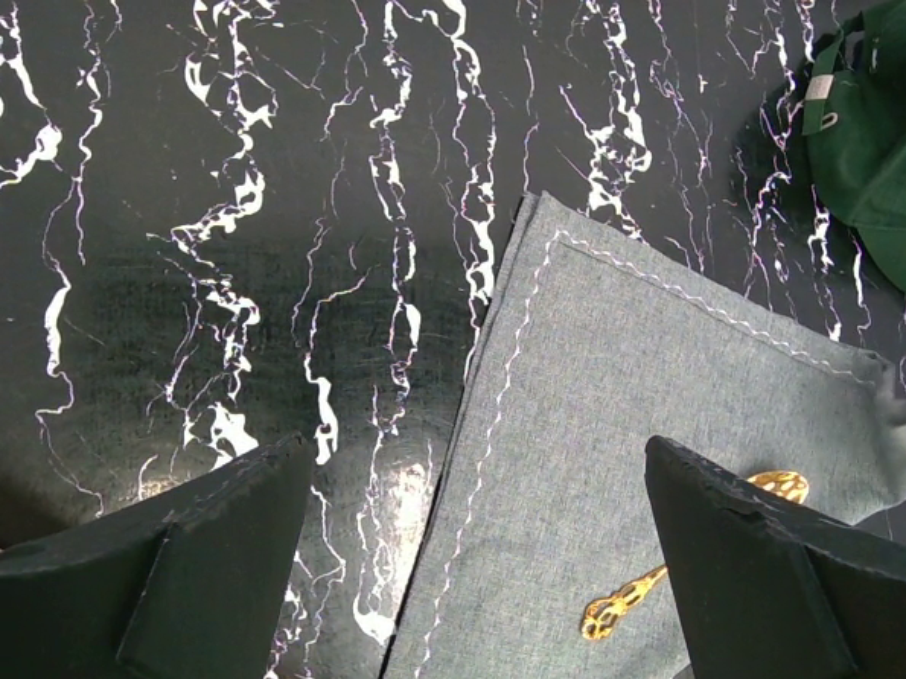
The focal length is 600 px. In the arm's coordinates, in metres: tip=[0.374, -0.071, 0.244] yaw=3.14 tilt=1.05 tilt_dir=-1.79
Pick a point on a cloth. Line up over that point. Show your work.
Cloth: at (611, 349)
Spot straight below the gripper: (356, 452)
Error right in the image ~ 0.179 m
Error up in the image ~ 0.076 m
Image right, in the arm's axes = (cos(yaw), sin(yaw)) = (cos(3.14), sin(3.14)) = (-1.000, 0.002)
Image up, in the arm's axes = (-sin(yaw), cos(yaw)) = (-0.002, -1.000)
Move = error right * image right + error up * image up = 0.179 * (-1.000, 0.002) + 0.076 * (-0.002, -1.000) = (-0.179, -0.076) m
Goal = tip + move = (0.374, -0.071) + (-0.179, -0.076) = (0.195, -0.147) m
Length of the move = sqrt((-0.179)**2 + (-0.076)**2) = 0.194 m
Lined up before the move (within 0.02 m)? 0.194 >= 0.02, so no
